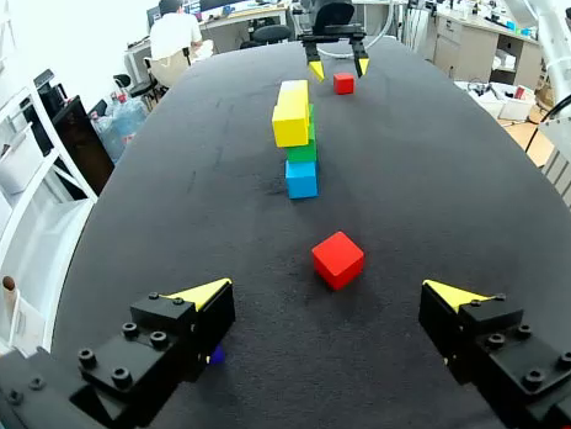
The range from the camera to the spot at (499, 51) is 1333 millimeters.
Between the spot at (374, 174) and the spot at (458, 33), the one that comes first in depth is the spot at (374, 174).
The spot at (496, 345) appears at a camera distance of 48 millimeters.
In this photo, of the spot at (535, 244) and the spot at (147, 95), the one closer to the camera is the spot at (535, 244).
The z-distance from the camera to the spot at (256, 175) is 312 millimeters.
